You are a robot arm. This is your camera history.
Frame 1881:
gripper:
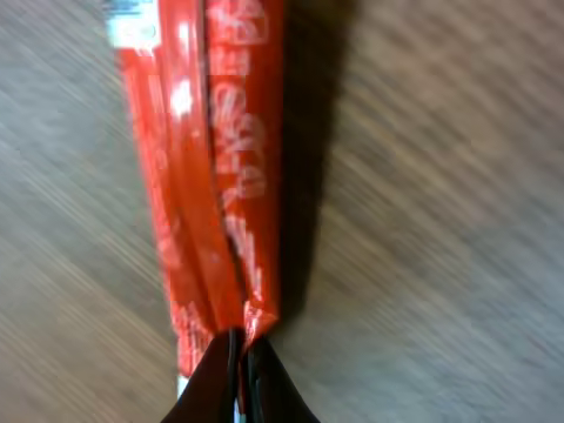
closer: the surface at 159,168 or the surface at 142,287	surface at 159,168
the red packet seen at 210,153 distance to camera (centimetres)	7.2
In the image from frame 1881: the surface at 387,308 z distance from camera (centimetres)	8.6
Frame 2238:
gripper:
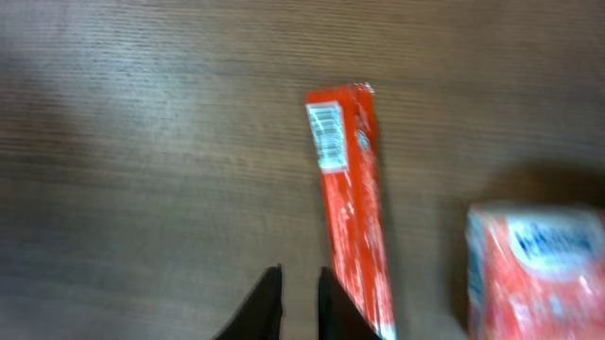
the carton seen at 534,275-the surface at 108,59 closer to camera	carton seen at 534,275
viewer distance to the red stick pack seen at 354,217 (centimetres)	13.9
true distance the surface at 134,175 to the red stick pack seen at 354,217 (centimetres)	12.7
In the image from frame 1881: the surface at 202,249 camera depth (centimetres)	8.0
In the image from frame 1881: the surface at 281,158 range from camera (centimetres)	7.6
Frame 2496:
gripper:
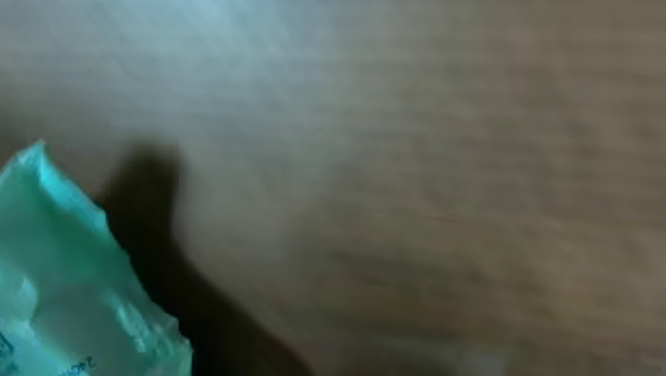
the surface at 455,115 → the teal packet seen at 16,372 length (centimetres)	7.3
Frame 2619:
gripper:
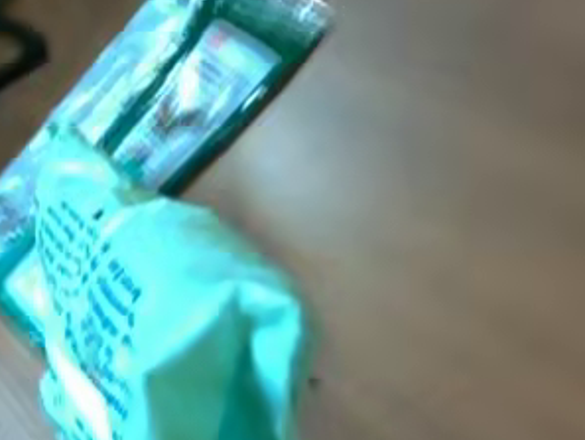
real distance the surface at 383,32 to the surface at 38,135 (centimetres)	26.8
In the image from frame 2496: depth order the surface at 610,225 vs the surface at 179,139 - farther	surface at 179,139
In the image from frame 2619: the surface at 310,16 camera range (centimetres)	42.6
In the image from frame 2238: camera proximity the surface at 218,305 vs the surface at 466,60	surface at 466,60
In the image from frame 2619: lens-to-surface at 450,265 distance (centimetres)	35.2
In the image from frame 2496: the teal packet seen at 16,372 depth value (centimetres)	10.1
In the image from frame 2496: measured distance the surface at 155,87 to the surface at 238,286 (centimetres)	3.5
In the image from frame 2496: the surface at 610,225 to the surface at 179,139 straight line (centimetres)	6.5
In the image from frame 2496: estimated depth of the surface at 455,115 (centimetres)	9.4
